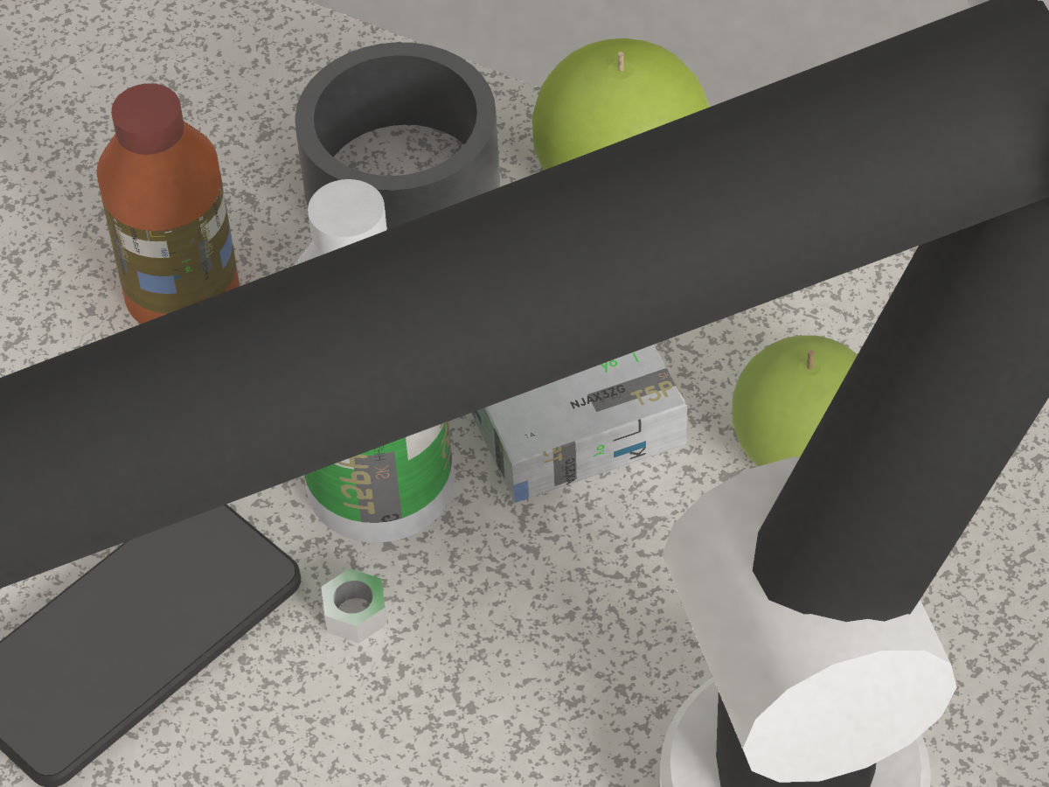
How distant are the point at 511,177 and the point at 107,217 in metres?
0.204

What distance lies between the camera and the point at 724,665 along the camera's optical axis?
1.047 metres

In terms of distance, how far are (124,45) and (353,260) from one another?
0.607 m

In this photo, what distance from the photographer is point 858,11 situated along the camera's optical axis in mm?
2317

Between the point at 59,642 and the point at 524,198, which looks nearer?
the point at 524,198

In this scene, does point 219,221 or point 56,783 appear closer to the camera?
point 56,783

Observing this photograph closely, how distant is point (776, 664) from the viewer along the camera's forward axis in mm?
1023

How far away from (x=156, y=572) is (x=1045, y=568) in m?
0.380

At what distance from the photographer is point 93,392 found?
0.884 meters

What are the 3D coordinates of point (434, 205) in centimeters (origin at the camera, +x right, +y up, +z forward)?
(-4.1, 8.6, 134.3)

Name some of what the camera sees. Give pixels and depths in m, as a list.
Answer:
- phone (132, 637): 1.233 m

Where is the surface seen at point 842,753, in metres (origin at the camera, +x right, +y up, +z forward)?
(0.116, -0.131, 1.065)

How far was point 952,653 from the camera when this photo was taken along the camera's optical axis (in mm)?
1224

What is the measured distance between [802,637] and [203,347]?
260 millimetres

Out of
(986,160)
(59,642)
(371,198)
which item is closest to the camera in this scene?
(986,160)

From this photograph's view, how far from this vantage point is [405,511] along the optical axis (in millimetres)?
1254

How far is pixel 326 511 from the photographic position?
1265 mm

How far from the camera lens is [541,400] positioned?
127.5 cm
